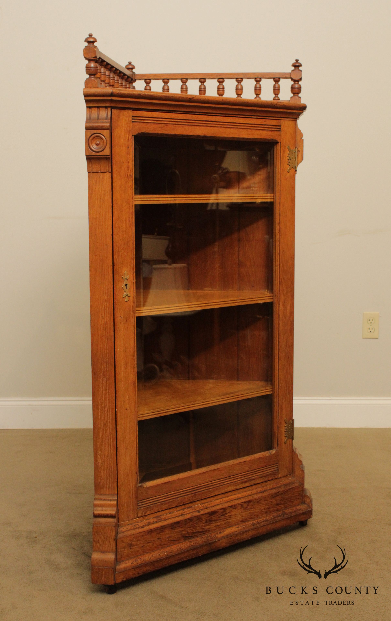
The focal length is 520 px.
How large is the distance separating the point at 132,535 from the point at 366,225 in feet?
5.42

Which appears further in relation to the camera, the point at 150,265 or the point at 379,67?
the point at 379,67

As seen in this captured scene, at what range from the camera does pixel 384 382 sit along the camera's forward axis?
2.39 meters

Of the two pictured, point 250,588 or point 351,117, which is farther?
point 351,117

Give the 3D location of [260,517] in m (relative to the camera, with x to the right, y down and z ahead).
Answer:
(0.19, 0.59, 1.49)

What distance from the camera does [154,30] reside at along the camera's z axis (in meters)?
2.17

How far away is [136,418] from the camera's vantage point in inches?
52.7

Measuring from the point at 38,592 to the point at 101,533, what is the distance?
0.69 feet

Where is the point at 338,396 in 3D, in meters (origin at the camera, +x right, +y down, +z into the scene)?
(0.66, 0.40, 2.40)

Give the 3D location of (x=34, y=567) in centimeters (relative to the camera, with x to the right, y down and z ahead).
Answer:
(-42, 68, 137)

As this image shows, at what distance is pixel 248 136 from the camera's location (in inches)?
54.5

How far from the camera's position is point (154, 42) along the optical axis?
7.13ft

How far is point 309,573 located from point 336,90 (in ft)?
6.14

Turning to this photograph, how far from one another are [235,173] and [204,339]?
475mm

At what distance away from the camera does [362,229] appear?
231 cm

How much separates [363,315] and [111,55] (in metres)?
1.57

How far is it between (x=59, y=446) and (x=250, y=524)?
1.01 m

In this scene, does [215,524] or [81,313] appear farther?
[81,313]

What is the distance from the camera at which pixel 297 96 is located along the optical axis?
1.43 meters

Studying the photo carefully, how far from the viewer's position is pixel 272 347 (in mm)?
1506

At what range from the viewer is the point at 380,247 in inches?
91.4
